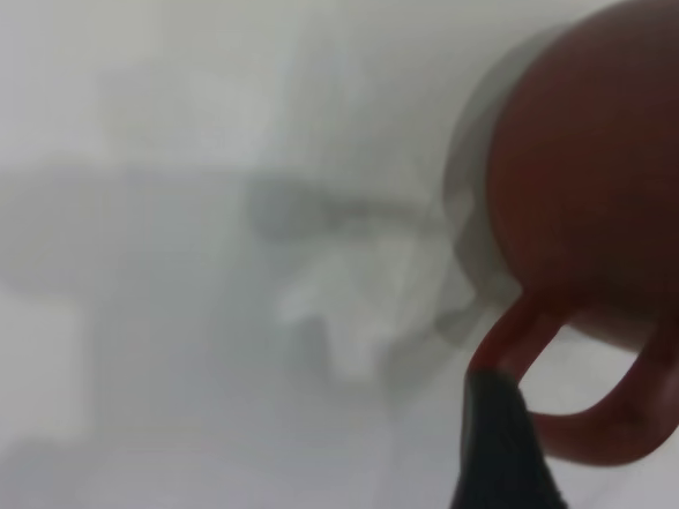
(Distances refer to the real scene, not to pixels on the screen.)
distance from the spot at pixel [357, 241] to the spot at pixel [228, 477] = 7.8 cm
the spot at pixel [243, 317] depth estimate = 20.3 cm
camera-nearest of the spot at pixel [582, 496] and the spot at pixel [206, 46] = the spot at pixel [206, 46]
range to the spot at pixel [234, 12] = 19.4 cm
